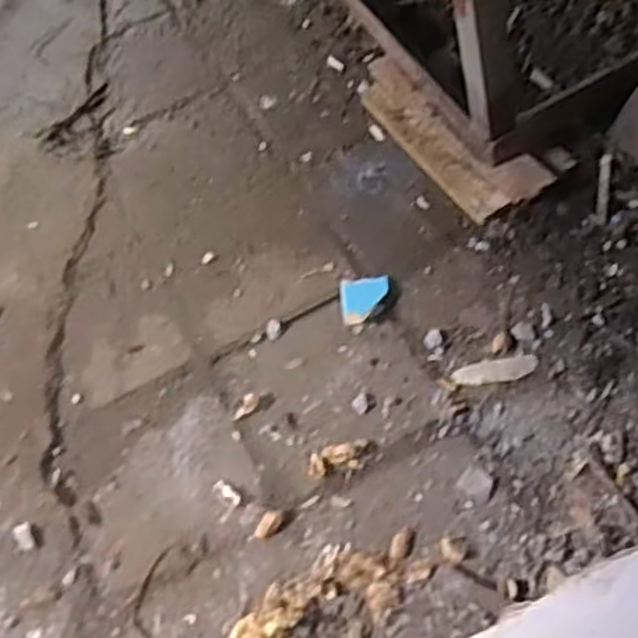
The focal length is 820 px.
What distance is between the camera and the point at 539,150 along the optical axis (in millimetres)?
960

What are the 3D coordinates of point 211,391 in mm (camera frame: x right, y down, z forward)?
(-114, 77, 883)

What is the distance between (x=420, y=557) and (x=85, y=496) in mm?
342

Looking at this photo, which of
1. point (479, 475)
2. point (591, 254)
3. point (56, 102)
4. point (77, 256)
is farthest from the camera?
point (56, 102)

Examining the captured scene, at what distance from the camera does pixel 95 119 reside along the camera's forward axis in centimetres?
113.7

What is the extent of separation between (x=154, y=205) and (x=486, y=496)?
0.546m

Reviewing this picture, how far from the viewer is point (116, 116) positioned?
3.727 ft

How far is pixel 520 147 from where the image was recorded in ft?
3.131

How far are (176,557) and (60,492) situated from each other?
14.5 centimetres

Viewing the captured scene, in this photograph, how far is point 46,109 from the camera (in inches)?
45.43

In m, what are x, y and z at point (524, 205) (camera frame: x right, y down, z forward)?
(0.238, -0.131, 0.933)

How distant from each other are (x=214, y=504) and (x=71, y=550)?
0.143m

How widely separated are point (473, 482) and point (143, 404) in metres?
0.359

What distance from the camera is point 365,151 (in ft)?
3.415

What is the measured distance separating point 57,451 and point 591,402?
549 mm

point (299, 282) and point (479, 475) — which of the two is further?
point (299, 282)

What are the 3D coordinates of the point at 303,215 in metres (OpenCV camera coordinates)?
(-0.018, -0.126, 0.994)

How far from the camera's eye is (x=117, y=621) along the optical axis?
767 mm

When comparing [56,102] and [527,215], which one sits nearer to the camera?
[527,215]

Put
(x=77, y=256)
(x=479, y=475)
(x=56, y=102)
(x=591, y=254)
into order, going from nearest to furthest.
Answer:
(x=479, y=475), (x=591, y=254), (x=77, y=256), (x=56, y=102)

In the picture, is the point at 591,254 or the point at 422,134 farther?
the point at 422,134

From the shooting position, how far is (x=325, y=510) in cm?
79.0

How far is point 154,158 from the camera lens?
3.539ft
